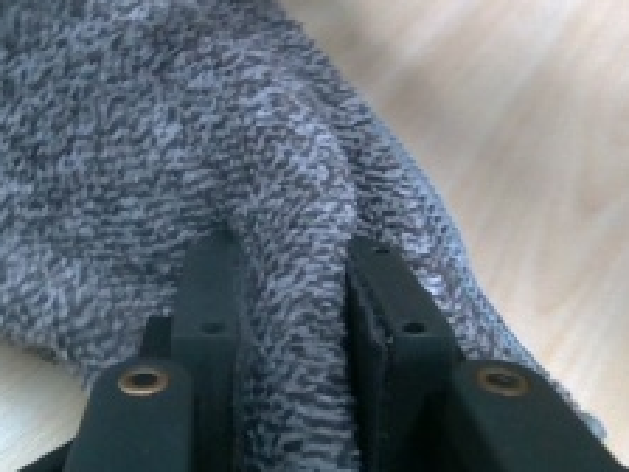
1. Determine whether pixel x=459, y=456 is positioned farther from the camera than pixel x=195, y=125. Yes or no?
No
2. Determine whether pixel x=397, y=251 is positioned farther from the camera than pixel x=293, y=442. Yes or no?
Yes
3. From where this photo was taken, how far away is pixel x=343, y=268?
It's about 8.9cm away.
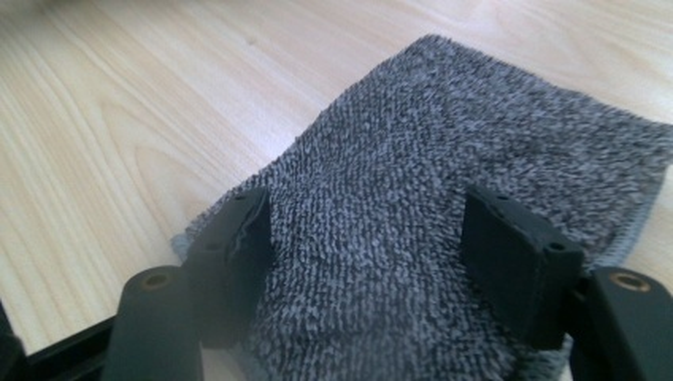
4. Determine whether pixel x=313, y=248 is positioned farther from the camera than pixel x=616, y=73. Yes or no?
No
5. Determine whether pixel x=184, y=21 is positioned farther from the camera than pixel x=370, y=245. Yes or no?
Yes
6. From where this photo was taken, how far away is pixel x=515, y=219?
It's about 7.5cm away.
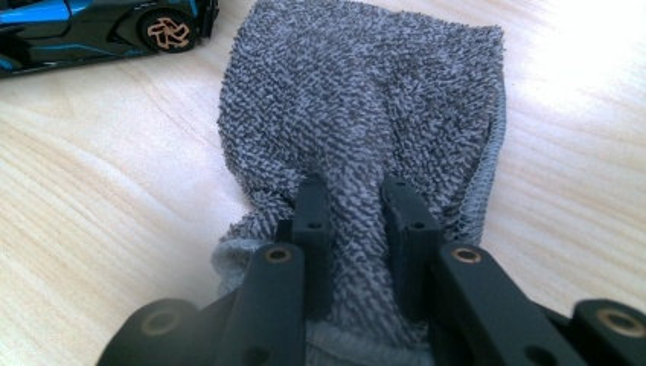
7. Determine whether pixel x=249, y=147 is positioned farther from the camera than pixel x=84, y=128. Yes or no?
No
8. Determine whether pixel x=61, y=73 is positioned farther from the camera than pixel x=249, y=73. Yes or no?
Yes
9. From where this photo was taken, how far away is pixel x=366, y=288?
It's about 7.7cm away.
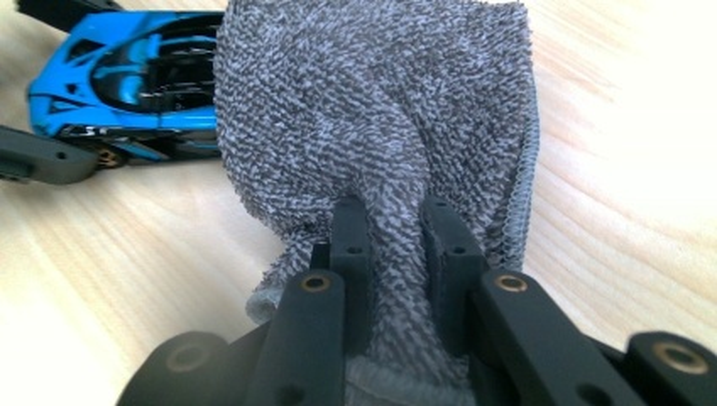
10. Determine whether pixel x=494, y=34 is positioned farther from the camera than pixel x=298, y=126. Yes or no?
Yes
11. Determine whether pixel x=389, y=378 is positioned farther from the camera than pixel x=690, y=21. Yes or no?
No
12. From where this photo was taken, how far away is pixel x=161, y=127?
It's about 13.7cm away.
